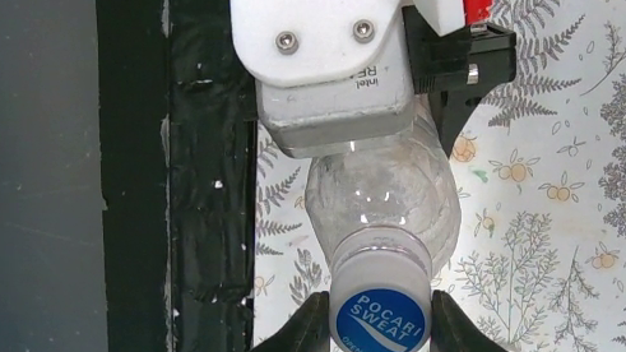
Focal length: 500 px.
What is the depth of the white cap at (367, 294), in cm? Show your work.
True size ≈ 2.7 cm
Edges: (330, 294), (430, 294)
Size in the image = 430 − 330 = 100 px
Depth = focal length × true size / size in the image = 500 × 2.7 / 100 = 13.5 cm
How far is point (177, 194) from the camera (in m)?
0.394
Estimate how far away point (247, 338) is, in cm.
41.1
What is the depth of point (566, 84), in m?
0.356
